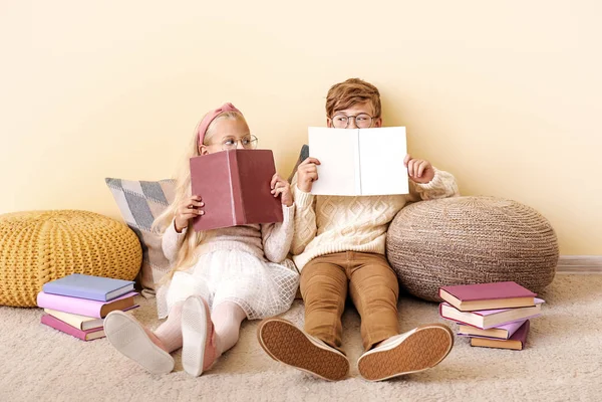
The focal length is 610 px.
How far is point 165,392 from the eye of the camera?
125 centimetres

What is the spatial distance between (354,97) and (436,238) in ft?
1.71

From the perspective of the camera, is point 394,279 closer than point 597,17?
Yes

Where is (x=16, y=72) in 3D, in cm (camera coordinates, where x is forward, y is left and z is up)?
(221, 104, 47)

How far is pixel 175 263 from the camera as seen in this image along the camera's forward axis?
6.40 feet

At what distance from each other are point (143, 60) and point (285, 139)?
1.91 feet

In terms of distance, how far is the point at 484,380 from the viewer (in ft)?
4.21

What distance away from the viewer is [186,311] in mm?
1320

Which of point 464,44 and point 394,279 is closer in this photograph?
point 394,279

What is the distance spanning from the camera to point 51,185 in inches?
88.7

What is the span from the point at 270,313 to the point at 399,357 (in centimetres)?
58

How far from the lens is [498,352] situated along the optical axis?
1.44m

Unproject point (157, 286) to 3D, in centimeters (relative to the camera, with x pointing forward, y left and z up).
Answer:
(202, 48, -29)

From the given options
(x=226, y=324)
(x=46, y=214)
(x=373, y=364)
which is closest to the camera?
(x=373, y=364)

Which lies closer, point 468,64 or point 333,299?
point 333,299

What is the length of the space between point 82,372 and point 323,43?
1341mm

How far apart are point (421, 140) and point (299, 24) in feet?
1.95

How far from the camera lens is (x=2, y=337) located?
5.39 feet

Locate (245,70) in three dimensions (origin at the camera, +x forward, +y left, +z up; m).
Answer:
(2.17, 0.20, 0.46)

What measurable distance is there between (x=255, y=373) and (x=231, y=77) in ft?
3.87

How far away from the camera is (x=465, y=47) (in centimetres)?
212

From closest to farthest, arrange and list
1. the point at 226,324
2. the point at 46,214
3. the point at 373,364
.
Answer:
the point at 373,364 < the point at 226,324 < the point at 46,214

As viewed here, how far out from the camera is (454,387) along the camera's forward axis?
1.25 m
